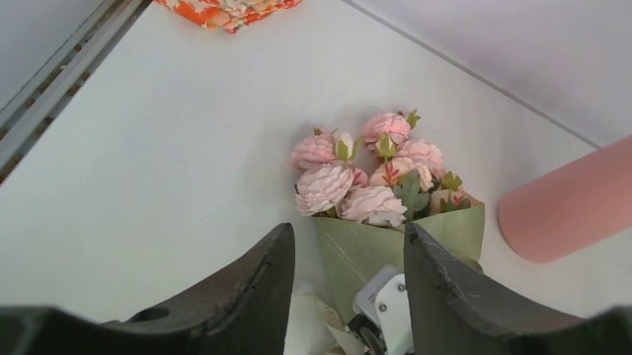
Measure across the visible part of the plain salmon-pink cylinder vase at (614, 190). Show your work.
True size ≈ 10.1 cm
Edge pixels: (596, 150), (630, 226)
Size in the image = √((630 − 596)² + (226 − 150)²) = 83 px
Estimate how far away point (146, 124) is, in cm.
48.6
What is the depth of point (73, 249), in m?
0.401
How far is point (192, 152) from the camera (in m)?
0.494
